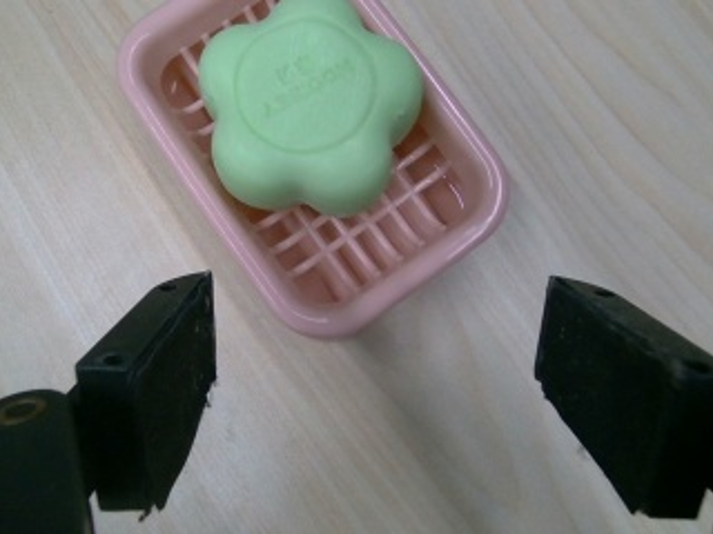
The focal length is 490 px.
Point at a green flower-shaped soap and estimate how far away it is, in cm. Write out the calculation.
Pixel: (308, 103)
Edge pixels: (206, 109), (420, 109)
Span in pixels = 420 − 206 = 214 px
Real span ≈ 6.1 cm
Distance from the camera = focal length × real span / span in pixels = 490 × 6.1 / 214 = 14.0 cm
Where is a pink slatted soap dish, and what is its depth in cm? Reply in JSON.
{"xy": [435, 239], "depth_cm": 15.4}
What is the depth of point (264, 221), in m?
0.15
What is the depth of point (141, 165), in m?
0.18
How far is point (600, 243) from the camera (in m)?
0.18
